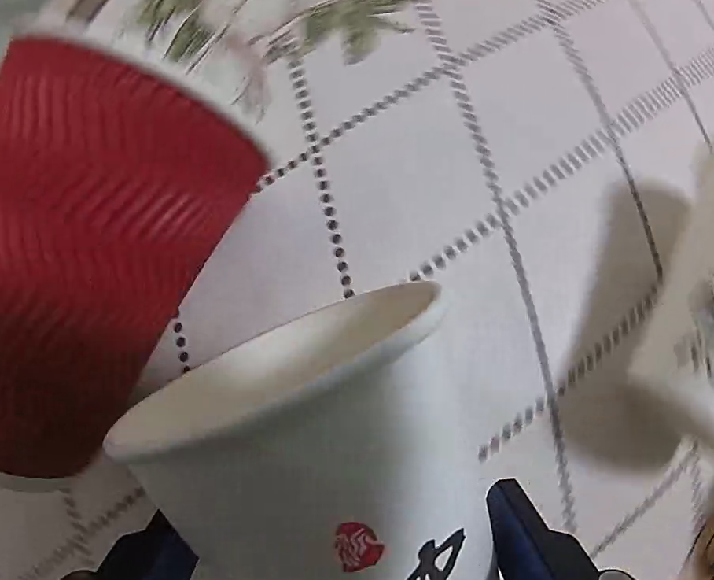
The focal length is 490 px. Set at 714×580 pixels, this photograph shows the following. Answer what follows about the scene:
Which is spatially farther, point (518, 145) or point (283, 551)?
point (518, 145)

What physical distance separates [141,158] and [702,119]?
0.259 meters

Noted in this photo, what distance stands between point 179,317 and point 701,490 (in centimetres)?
23.2

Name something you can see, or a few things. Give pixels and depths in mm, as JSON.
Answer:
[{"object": "white paper cup", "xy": [333, 493], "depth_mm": 67}, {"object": "red ribbed cup", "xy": [66, 294], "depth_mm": 128}]

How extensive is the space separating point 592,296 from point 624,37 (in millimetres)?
153

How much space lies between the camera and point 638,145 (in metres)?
0.191

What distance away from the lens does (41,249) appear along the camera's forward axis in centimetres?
12.1

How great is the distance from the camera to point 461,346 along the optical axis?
172 mm

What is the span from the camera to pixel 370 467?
0.068 metres

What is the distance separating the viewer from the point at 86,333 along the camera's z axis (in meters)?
0.136

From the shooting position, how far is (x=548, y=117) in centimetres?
19.3

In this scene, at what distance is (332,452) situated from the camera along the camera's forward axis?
0.217 feet

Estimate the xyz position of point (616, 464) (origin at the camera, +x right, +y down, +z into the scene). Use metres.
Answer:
(0.103, 0.065, 0.162)

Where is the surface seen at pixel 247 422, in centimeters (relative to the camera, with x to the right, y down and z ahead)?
(-1.5, 1.8, 6.3)

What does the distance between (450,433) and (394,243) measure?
0.110 m

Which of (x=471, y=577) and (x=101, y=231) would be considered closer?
(x=471, y=577)

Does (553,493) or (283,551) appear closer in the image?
(283,551)

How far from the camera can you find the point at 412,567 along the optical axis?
0.239 feet
